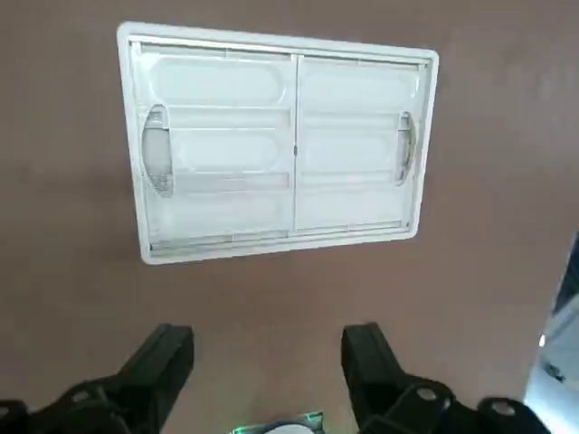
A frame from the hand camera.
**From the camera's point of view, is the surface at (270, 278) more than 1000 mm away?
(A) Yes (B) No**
(B) No

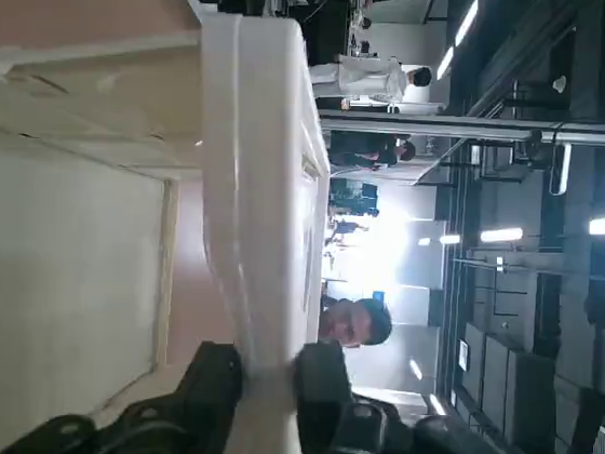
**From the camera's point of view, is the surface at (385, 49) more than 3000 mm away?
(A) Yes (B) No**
(A) Yes

